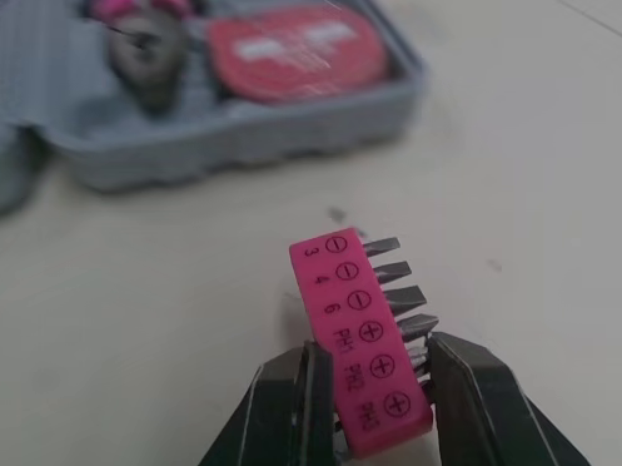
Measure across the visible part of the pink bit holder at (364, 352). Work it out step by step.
Actual span ~ 4.6 cm
Edges: (325, 234), (395, 445)
Span in pixels = sqrt((395 - 325)**2 + (445 - 234)**2) = 222 px
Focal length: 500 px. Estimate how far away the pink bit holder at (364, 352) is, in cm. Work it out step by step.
Distance = focal length * actual span / span in pixels = 500 * 4.6 / 222 = 10.4 cm
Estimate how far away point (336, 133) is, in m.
0.159
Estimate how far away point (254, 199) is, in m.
0.149
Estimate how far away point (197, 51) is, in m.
0.178
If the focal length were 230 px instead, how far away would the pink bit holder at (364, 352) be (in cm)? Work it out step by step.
Distance = focal length * actual span / span in pixels = 230 * 4.6 / 222 = 4.8 cm
